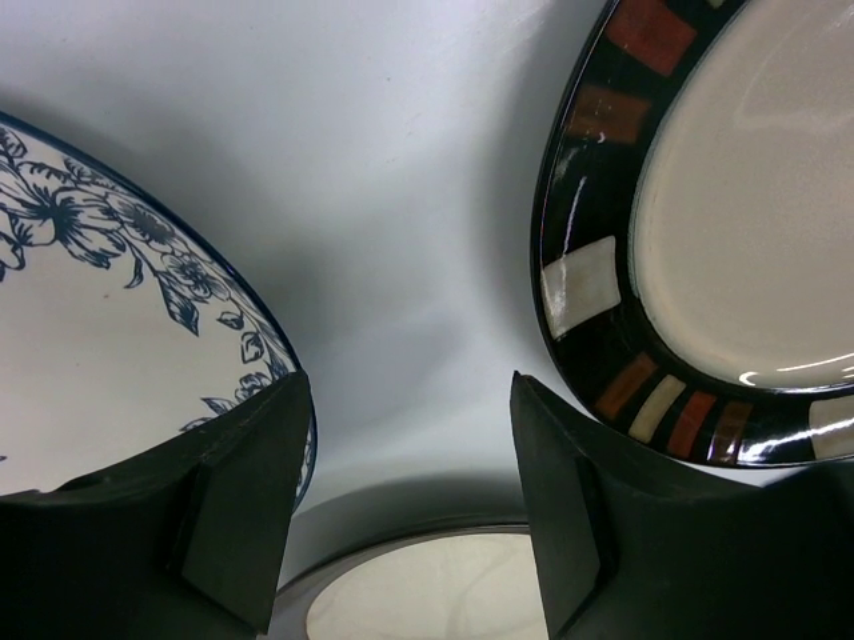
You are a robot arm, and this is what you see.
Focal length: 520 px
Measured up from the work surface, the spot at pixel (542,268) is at 1 inch.
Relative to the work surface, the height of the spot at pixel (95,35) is 0 inches.
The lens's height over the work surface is 6 inches.
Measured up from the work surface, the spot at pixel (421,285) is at 0 inches.
